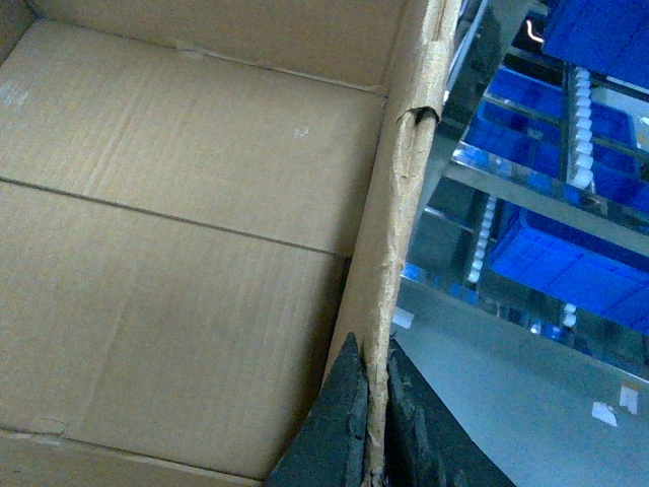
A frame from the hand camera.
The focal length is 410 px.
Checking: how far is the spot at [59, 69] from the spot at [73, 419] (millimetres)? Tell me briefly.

The 3D distance between the spot at [59, 69] and the spot at [73, 419] comes to 255 millimetres.

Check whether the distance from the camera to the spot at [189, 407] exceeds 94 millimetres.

Yes

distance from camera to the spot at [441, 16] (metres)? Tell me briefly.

The estimated depth of the spot at [441, 16] from the camera is 0.128 metres.

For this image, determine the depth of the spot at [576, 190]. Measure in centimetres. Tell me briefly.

The camera sees the spot at [576, 190] at a depth of 56.4 centimetres.

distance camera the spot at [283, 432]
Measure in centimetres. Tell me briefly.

From where the picture was taken, the spot at [283, 432] is about 23.4 centimetres away.

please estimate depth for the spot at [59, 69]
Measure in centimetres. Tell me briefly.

The spot at [59, 69] lies at roughly 30.7 centimetres from the camera.

